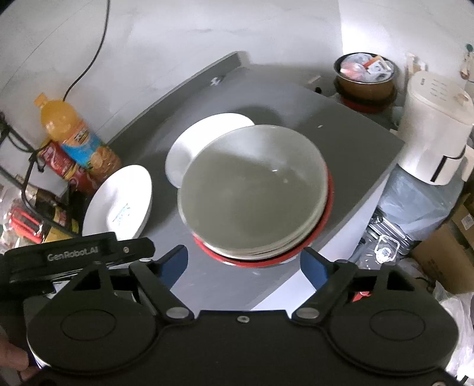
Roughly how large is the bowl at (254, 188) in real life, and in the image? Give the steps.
Real span ≈ 14.6 cm
Opposite edges: (196, 237), (312, 142)
Span in the image = √((312 − 196)² + (237 − 142)²) = 150 px
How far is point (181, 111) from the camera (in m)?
0.524
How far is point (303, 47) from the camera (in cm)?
65.3
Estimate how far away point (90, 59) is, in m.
0.331
